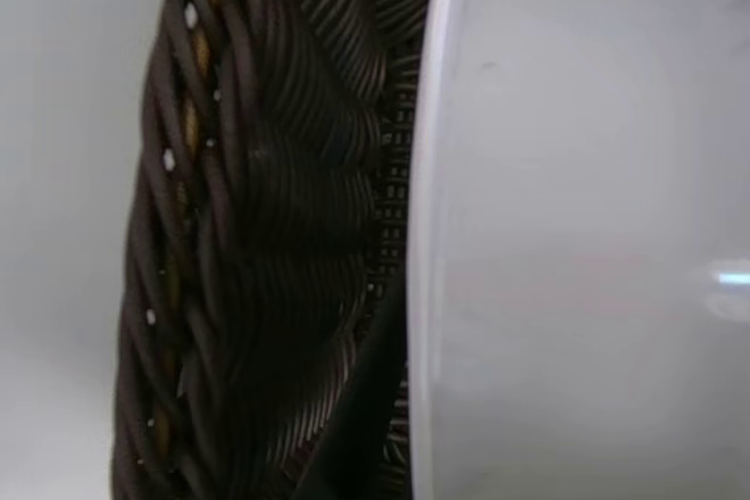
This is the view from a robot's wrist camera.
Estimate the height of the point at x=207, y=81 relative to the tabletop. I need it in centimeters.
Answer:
Its height is 10.6 cm.
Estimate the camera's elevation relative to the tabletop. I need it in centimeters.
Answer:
The camera is at 22.6 cm.
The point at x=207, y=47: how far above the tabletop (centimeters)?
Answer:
It's 10.6 cm up.
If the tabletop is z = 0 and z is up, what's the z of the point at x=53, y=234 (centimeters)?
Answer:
Its height is 0.0 cm.
